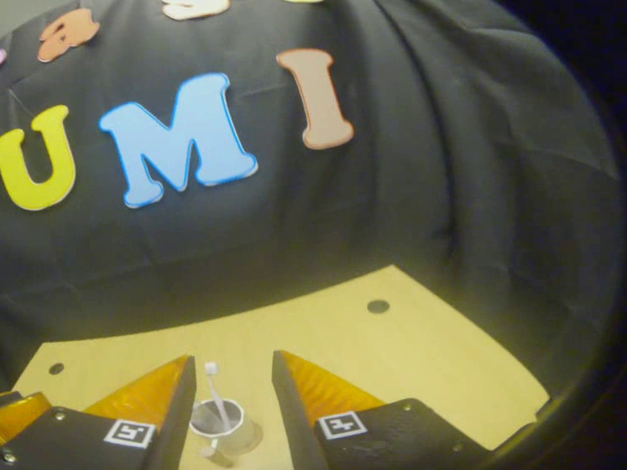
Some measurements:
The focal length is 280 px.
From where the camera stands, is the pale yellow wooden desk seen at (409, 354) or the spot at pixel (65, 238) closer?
The pale yellow wooden desk seen at (409, 354)

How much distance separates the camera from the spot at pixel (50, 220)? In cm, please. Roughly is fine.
49 cm

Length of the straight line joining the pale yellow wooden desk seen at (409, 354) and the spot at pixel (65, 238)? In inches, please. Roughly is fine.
34 in

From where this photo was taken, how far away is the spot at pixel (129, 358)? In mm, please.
484 mm

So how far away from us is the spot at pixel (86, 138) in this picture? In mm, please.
467 mm

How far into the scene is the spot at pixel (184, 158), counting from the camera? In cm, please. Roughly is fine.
56 cm

